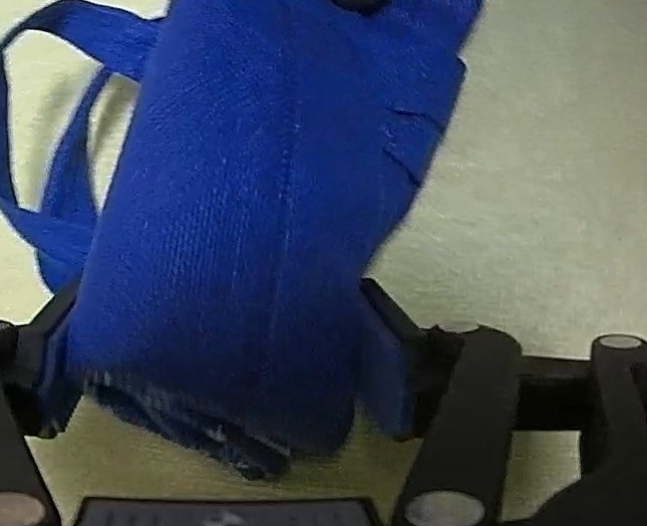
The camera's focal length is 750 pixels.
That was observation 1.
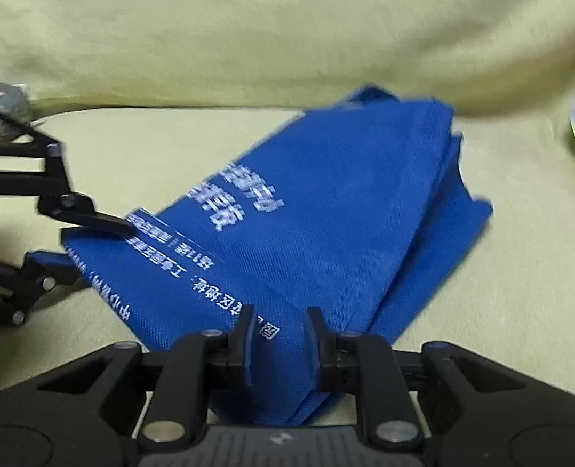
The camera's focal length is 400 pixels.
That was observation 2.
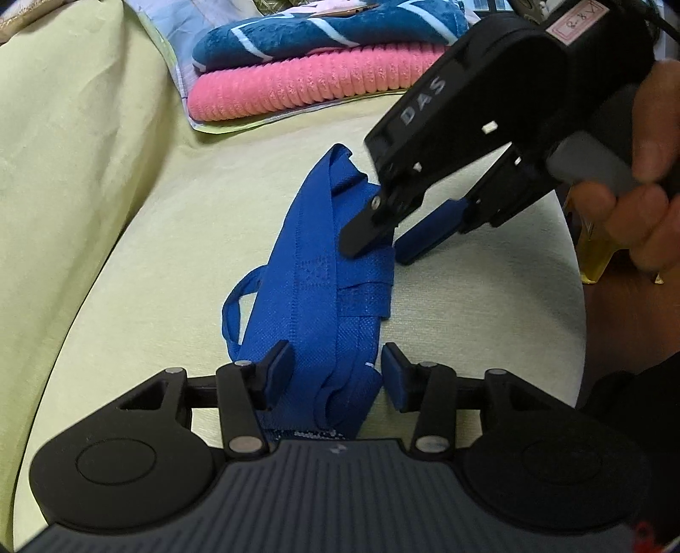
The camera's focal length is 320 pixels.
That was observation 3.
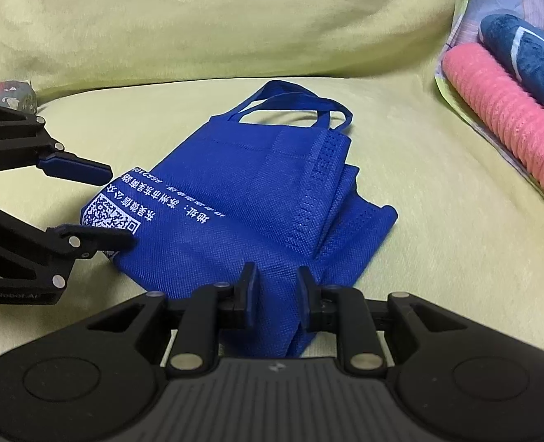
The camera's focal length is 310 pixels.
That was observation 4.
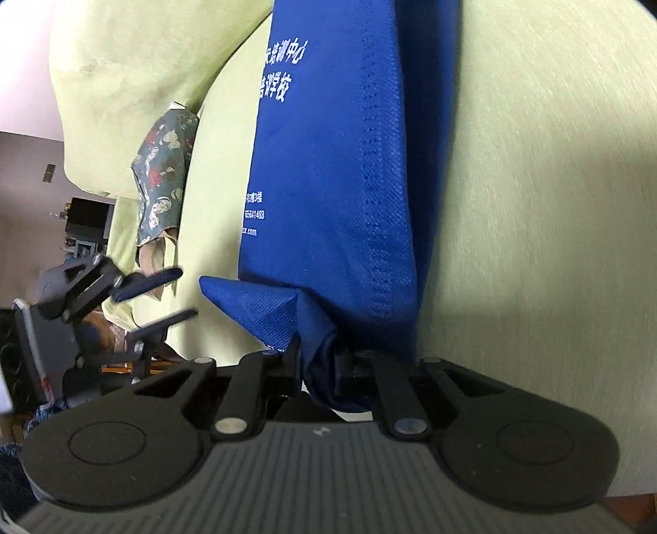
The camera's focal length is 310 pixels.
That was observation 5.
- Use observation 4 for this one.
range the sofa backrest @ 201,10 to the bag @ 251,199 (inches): 16.1
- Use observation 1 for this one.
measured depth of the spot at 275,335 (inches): 5.8
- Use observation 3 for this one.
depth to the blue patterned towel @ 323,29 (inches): 13.8
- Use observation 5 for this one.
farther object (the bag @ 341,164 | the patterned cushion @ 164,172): patterned cushion
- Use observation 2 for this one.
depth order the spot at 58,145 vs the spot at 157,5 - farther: spot at 157,5
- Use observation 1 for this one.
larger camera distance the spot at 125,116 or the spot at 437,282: spot at 125,116
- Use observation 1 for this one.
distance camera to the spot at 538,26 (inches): 8.0
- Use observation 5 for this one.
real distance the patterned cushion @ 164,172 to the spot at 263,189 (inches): 15.3
